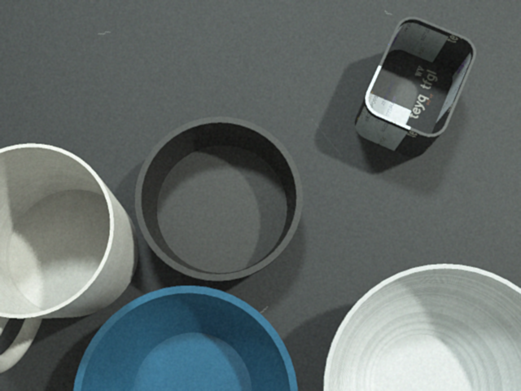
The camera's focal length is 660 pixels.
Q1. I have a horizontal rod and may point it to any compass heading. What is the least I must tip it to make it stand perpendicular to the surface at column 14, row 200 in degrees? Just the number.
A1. 2

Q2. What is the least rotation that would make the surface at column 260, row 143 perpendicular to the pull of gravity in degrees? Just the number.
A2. 83

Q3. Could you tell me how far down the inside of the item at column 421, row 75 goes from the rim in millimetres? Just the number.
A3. 48

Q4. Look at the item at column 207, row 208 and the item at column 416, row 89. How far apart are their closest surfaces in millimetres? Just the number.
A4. 59

